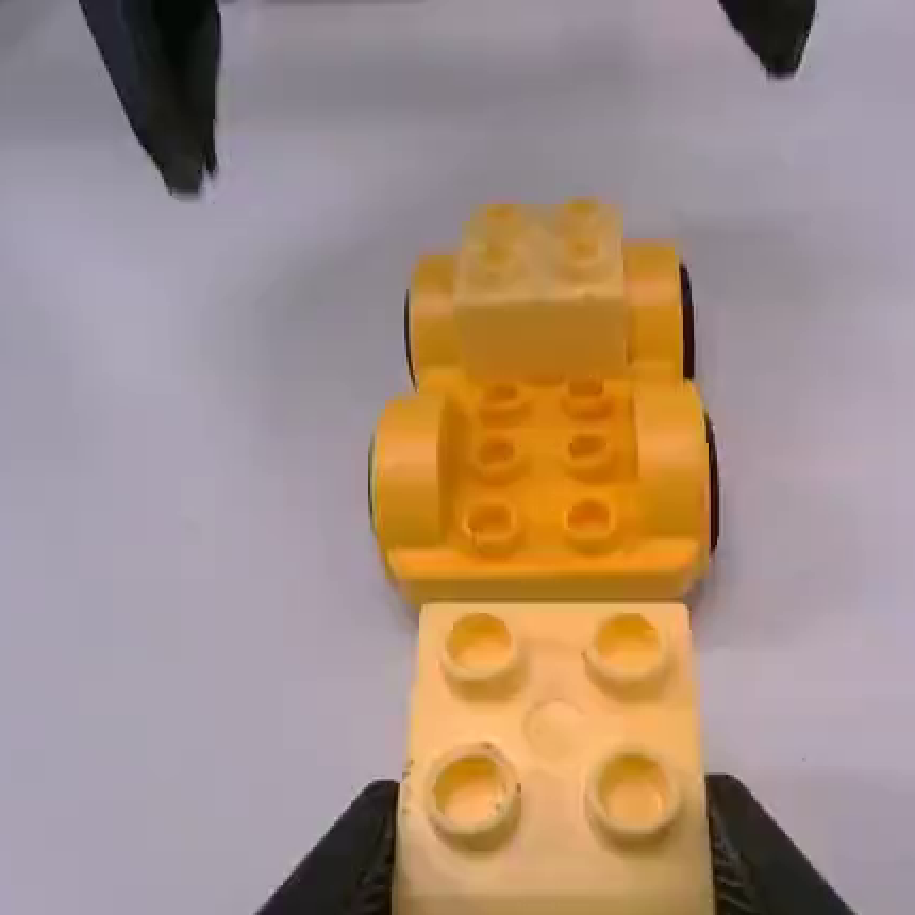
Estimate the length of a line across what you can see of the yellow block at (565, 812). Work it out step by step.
Real size ≈ 3.1 cm
Endpoints: (398, 812), (705, 812)
Size in pixels = 705 - 398 = 307 px
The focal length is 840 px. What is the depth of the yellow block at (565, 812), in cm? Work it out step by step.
Depth = focal length · real size / size in pixels = 840 · 3.1 / 307 = 8.5 cm
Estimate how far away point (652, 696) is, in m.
0.093
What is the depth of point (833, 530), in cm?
16.2
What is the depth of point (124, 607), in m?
0.163
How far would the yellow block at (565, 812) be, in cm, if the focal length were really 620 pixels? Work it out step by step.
Depth = focal length · real size / size in pixels = 620 · 3.1 / 307 = 6.3 cm
